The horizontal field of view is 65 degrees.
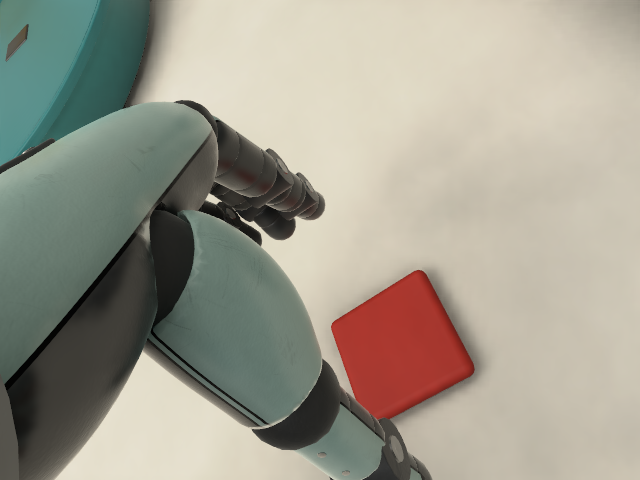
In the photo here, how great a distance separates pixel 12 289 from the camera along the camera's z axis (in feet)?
0.198

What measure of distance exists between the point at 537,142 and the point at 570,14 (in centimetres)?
7.5

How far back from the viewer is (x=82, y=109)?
1.508 ft

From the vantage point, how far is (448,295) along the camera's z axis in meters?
0.229

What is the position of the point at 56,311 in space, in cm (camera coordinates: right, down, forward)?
(-3.3, 0.9, 6.3)

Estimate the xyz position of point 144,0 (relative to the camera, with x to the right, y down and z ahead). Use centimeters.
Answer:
(-19.4, -26.4, 55.5)

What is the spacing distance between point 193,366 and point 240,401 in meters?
0.013

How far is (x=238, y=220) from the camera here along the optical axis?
21.7cm

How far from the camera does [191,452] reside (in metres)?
0.276

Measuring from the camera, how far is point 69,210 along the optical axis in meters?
0.073

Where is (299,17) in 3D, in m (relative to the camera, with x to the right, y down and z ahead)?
(-0.016, -0.174, 0.393)

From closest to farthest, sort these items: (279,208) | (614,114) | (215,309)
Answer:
(215,309) < (279,208) < (614,114)

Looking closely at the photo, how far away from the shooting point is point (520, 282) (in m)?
0.213

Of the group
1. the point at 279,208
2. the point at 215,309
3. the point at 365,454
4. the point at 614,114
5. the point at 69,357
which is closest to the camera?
the point at 69,357

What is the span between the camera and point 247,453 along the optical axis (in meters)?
0.255

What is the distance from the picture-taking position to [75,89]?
0.451m

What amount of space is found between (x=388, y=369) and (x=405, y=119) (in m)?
0.143

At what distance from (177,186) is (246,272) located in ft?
0.075

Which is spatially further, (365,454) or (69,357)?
(365,454)

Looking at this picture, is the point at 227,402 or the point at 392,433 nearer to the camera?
the point at 227,402

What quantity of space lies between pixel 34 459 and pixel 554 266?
0.649 feet

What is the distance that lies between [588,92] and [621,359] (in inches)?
4.81

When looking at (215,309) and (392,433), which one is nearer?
(215,309)
